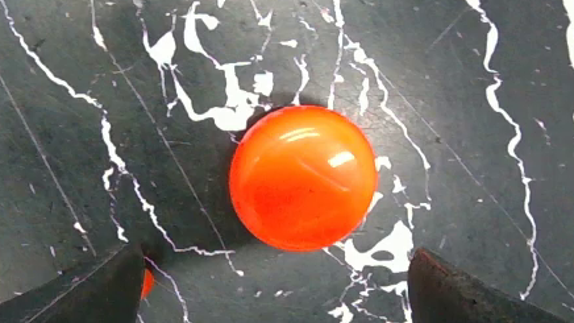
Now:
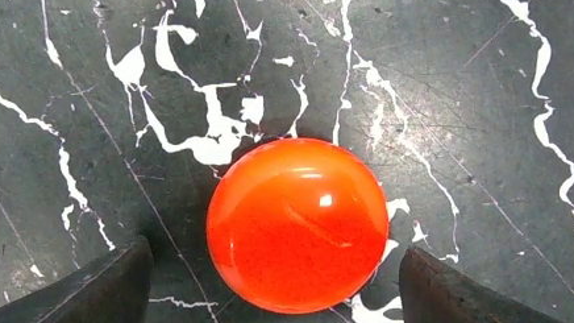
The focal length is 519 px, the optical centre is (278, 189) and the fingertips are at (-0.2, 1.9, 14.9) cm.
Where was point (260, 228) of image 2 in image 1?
[277, 180]
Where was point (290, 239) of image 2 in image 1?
[300, 188]
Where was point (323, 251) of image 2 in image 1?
[326, 199]
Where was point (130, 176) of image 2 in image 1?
[162, 141]
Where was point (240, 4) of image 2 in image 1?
out of view
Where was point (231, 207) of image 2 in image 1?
[250, 164]
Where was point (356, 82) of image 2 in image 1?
[346, 60]
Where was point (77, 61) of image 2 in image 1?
[119, 44]
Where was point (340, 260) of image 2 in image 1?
[339, 208]
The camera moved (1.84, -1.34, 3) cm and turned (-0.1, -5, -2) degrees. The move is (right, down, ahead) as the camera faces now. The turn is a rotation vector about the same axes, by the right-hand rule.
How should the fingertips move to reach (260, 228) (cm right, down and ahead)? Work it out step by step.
In image 1: (277, 180)
Lens distortion: small
Corrected for the turn = (277, 180) rotated by (0.1, 5, 2) degrees = (323, 180)
Disparity in x = 323 − 260 = 63 px
Pixels from centre = 323 − 278 = 45 px
Depth = (focal length × move right − pixels from centre × move ahead) / disparity = (519 × 1.84 − 45 × 3) / 63 = (954.96 − 135) / 63 = 819.96 / 63 = 13.0 cm
Right of the camera = (x − centre x) × depth / focal length = (260 − 278) × 13.0 / 519 = -0.5 cm
Down from the camera = (y − centre y) × depth / focal length = (228 − 189) × 13.0 / 519 = 1.0 cm
From the fingertips = (right, down, depth) − fingertips = (-0.5, 1.0, 13.0) − (-0.2, 1.9, 14.9) = (-0.3, -0.9, -1.9) cm
Is that point where the fingertips would close? no
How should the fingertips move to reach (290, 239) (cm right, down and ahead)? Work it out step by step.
In image 1: (300, 188)
Lens distortion: small
Corrected for the turn = (300, 188) rotated by (0.1, 5, 2) degrees = (346, 189)
Disparity in x = 346 − 290 = 56 px
Pixels from centre = 346 − 278 = 68 px
Depth = (focal length × move right − pixels from centre × move ahead) / disparity = (519 × 1.84 − 68 × 3) / 56 = (954.96 − 204) / 56 = 750.96 / 56 = 13.4 cm
Right of the camera = (x − centre x) × depth / focal length = (290 − 278) × 13.4 / 519 = 0.3 cm
Down from the camera = (y − centre y) × depth / focal length = (239 − 189) × 13.4 / 519 = 1.3 cm
From the fingertips = (right, down, depth) − fingertips = (0.3, 1.3, 13.4) − (-0.2, 1.9, 14.9) = (0.5, -0.6, -1.5) cm
Is that point where the fingertips would close? maybe
